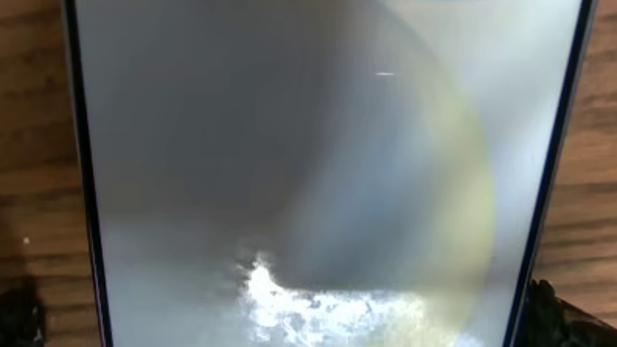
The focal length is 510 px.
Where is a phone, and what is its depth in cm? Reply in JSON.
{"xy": [327, 7], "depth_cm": 7.1}
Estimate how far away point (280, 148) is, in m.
0.078
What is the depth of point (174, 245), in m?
0.083
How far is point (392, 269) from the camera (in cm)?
8.8
